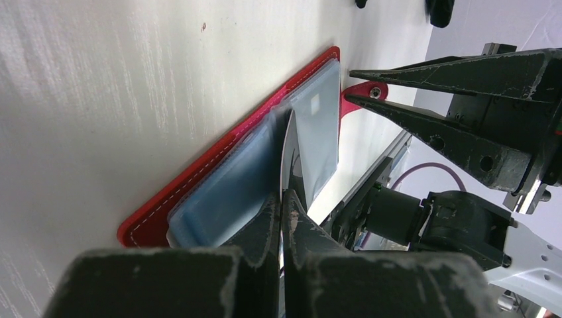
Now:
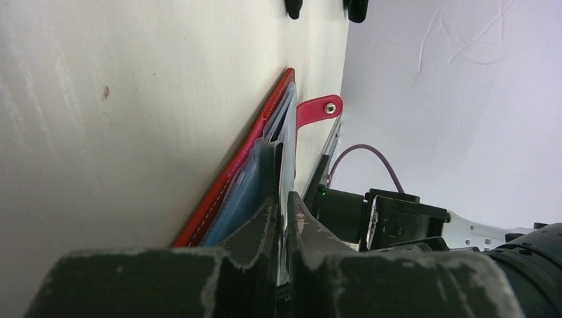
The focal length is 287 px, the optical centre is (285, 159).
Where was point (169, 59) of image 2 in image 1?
[247, 16]
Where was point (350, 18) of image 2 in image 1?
[433, 23]
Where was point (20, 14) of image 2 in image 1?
out of view
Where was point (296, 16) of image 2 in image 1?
[362, 6]
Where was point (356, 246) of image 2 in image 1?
[407, 248]
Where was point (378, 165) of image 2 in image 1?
[452, 183]
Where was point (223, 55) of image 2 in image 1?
[290, 25]
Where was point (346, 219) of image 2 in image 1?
[400, 219]
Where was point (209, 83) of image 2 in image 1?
[275, 43]
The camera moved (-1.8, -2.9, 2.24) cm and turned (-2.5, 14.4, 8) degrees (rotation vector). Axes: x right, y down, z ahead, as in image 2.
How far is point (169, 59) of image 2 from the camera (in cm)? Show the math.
In image 1: (247, 16)
Lens distortion: small
Corrected for the turn = (247, 16) rotated by (2.5, -14.4, -8) degrees = (144, 1)
Disparity in y = 1 - 59 = -58 px
Pixels from centre = 1 - 159 = -158 px
Depth = (focal length · move down - pixels from centre · move ahead) / disparity = (287 · (-2.9) - (-158) · 2.24) / (-58) = (-832.3 - (-353.92)) / (-58) = -478.38 / (-58) = 8.2 cm
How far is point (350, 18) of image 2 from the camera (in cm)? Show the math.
In image 1: (433, 23)
Lens distortion: small
Corrected for the turn = (433, 23) rotated by (2.5, -14.4, -8) degrees = (334, 6)
Disparity in x = 334 - 350 = -16 px
Pixels from centre = 334 - 285 = 49 px
Depth = (focal length · move right - pixels from centre · move ahead) / disparity = (287 · (-1.8) - 49 · 2.24) / (-16) = (-516.6 - 109.76) / (-16) = -626.36 / (-16) = 39.1 cm
